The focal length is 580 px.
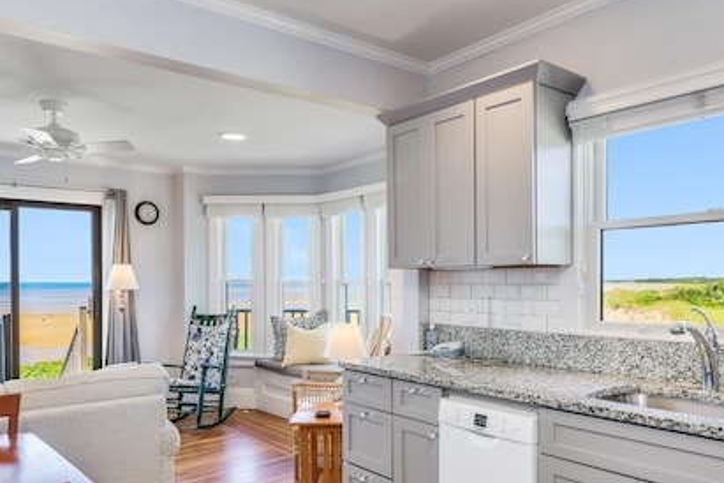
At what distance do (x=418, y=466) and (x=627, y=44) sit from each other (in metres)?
2.08

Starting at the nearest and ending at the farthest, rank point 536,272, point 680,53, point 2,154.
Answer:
point 680,53 → point 536,272 → point 2,154

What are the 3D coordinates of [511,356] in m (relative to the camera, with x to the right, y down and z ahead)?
(0.78, 0.60, 2.99)

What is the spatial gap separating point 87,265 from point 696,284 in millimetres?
5667

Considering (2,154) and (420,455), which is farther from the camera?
(2,154)

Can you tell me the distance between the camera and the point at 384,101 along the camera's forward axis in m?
3.37

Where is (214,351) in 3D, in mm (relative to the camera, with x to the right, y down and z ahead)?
(-1495, 1118, 5751)

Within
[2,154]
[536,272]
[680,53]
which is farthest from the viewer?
[2,154]

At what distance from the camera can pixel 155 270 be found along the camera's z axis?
6.36m

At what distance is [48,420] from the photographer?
249 centimetres

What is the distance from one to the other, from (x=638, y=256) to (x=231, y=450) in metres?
3.39

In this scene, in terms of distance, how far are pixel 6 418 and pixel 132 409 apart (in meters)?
0.55

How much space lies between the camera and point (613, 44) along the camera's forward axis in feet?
8.87

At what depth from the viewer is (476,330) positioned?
10.4 ft

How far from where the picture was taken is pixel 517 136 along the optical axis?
2.69 metres

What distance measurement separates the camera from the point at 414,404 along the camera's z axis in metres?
2.58

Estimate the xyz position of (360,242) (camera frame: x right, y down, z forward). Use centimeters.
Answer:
(-2, 2, 579)

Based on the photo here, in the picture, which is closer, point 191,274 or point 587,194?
point 587,194

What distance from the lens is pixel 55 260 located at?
5.93 metres

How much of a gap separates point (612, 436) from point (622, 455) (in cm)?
7

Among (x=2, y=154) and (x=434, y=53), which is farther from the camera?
(x=2, y=154)

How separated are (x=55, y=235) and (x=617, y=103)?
17.9ft

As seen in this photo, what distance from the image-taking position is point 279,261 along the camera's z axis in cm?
637
